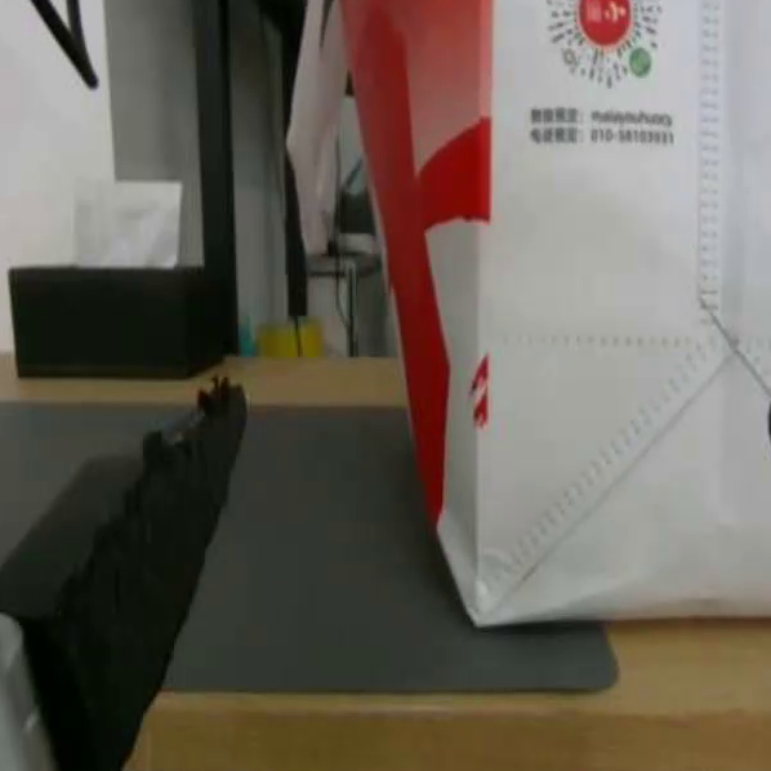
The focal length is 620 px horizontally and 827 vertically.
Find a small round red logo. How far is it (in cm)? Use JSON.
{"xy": [604, 10], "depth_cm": 24.4}
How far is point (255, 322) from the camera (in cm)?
123.7
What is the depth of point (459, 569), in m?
0.280
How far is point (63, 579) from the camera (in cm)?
7.1
